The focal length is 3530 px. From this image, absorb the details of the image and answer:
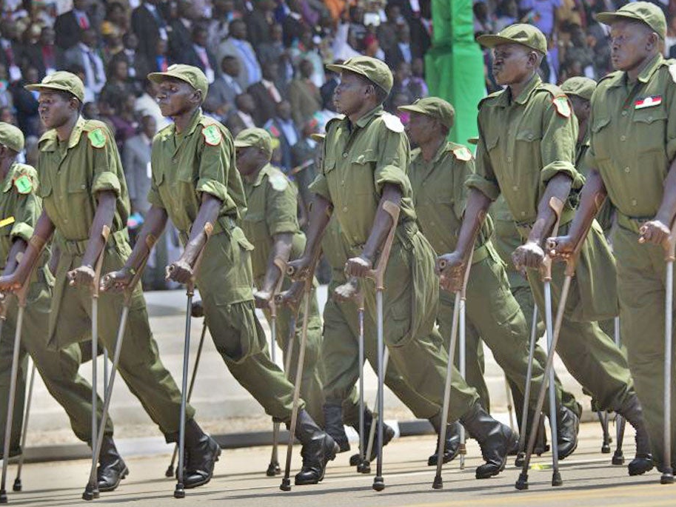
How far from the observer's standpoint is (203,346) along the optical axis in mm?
32747

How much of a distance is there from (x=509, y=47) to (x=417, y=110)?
2908 mm

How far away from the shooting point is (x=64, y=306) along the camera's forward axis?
1890 cm

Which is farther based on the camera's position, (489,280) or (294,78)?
(294,78)

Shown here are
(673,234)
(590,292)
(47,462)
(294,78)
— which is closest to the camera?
(673,234)

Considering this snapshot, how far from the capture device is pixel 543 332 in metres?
19.9

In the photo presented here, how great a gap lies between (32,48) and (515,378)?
611 inches

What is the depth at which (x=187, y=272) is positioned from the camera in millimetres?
17342

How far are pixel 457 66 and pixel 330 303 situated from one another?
17.5m

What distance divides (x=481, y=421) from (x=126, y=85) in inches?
699

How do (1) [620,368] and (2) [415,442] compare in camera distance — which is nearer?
(1) [620,368]

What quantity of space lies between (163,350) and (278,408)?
12.6 m

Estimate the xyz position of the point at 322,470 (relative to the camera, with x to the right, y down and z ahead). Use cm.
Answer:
(-8, 113, 1839)

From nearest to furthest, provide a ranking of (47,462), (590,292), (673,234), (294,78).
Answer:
(673,234), (590,292), (47,462), (294,78)

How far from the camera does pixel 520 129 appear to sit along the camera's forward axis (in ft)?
57.6

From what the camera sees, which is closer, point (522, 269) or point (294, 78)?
point (522, 269)

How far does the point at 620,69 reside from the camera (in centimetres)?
1630

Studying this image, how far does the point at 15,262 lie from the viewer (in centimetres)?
1928

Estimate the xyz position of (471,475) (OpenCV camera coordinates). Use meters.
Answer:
(0.69, 1.15, 18.35)

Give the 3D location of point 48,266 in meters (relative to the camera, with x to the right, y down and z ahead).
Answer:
(-1.65, 0.08, 20.09)

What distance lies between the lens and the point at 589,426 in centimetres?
2730

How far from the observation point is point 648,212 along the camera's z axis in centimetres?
1560

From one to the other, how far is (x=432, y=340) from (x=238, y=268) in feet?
3.63
